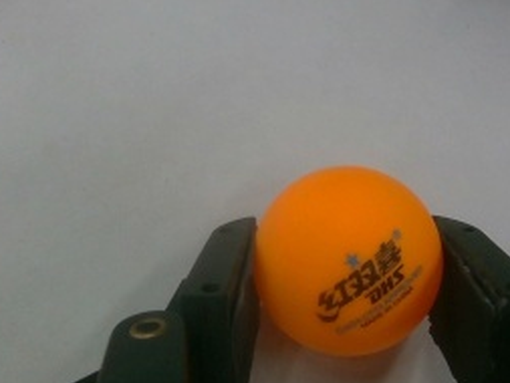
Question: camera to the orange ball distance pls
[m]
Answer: 0.07 m.

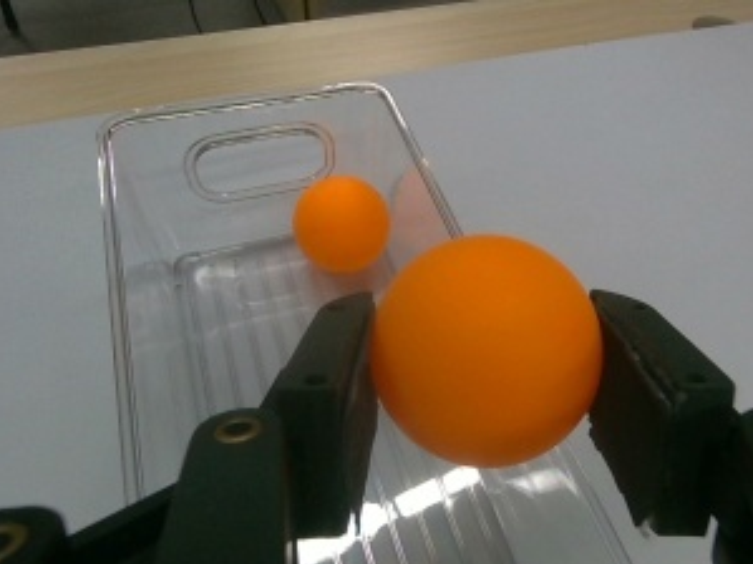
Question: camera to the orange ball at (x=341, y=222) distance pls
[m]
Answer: 0.22 m.

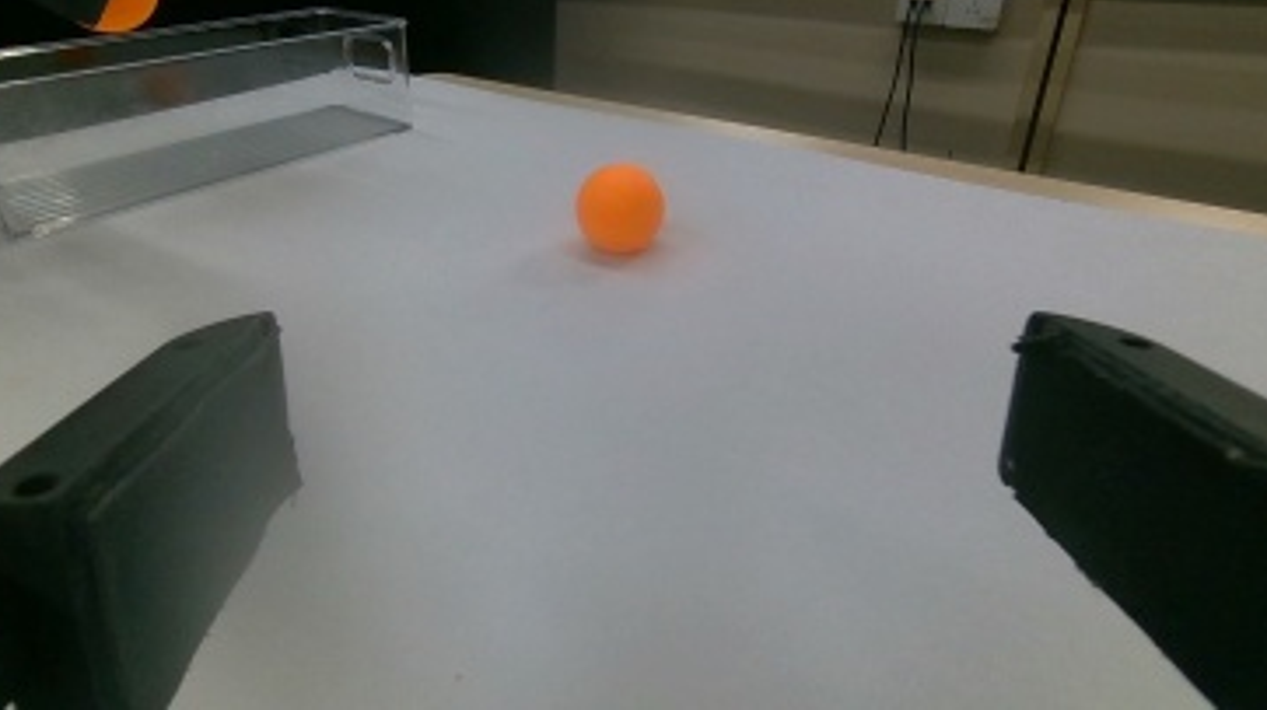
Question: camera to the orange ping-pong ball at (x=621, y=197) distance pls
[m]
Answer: 0.33 m.

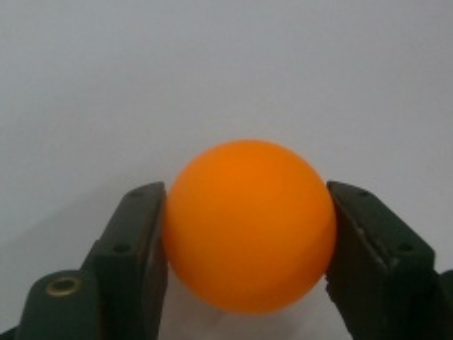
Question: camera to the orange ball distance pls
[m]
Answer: 0.07 m.

